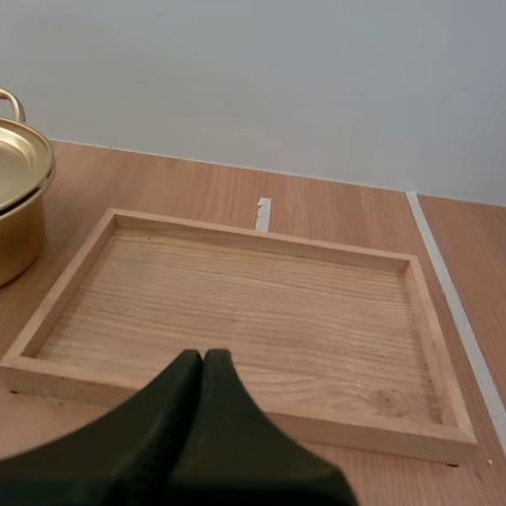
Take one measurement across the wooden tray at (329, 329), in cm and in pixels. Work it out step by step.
Actual size ≈ 25.9 cm
Opposite edges: (46, 298), (450, 362)
Size in the image = sqrt((450 - 46)^2 + (362 - 298)^2) = 409 px
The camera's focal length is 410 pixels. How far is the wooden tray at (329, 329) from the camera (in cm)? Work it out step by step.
Depth = focal length * actual size / size in the image = 410 * 25.9 / 409 = 26.0 cm
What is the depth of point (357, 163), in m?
0.454
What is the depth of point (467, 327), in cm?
31.3
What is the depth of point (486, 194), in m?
0.461
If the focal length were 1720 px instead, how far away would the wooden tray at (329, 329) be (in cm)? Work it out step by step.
Depth = focal length * actual size / size in the image = 1720 * 25.9 / 409 = 108.9 cm
